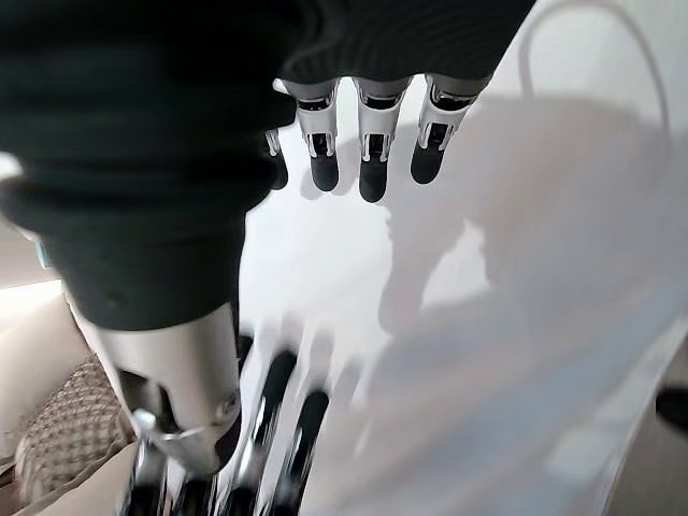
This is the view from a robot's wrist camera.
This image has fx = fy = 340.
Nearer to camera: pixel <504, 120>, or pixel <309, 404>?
Pixel <309, 404> is in front.
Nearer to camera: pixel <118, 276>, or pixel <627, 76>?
Pixel <118, 276> is in front.
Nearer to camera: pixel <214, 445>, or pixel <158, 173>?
Pixel <158, 173> is in front.
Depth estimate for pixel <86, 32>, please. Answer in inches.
Maybe 1.6 inches.
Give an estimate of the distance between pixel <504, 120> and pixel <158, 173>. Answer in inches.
About 10.7 inches, straight-line.
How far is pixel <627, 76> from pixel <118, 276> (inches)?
roughly 13.0 inches
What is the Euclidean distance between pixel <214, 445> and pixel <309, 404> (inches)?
3.6 inches
